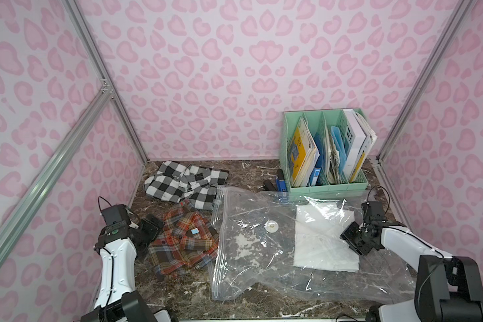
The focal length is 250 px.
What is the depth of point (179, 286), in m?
0.851
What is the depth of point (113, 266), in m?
0.495
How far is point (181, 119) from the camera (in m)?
1.106
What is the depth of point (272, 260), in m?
0.828
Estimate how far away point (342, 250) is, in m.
0.913
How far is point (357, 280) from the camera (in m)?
0.851
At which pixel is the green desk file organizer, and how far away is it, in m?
(319, 151), 0.903 m
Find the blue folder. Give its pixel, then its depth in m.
(338, 142), 0.946 m
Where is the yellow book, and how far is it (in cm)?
(303, 153), 95.6 cm
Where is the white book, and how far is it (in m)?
(354, 156), 1.011 m
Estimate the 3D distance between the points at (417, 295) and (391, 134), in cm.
85.8
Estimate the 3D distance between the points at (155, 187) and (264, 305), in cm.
66.1
